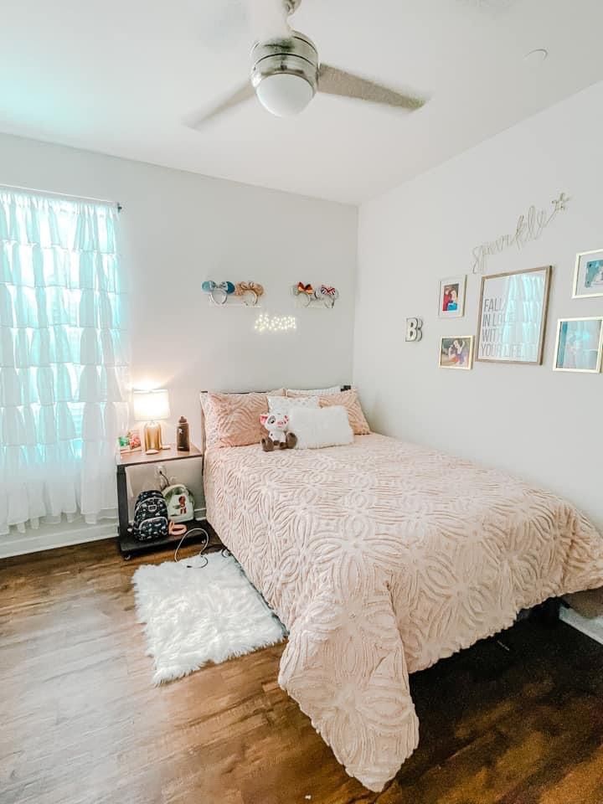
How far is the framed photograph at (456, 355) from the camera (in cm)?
267.6
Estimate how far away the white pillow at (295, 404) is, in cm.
295.3
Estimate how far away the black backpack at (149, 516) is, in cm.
268.4
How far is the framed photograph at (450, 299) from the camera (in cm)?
268.9
